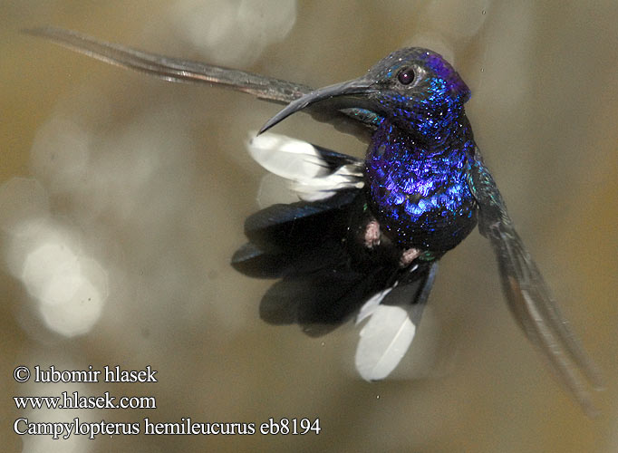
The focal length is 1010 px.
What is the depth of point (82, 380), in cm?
25.6
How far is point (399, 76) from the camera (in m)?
0.190
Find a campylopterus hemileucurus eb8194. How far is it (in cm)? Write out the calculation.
Location: (375, 204)
Edges: (49, 27), (597, 376)
Span in the image = sqrt((597 - 49)^2 + (376 - 27)^2) = 650 px
Physical span: about 13.5 cm
Distance from the camera = focal length * physical span / span in the image = 1010 * 13.5 / 650 = 21.0 cm
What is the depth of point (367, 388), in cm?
26.3
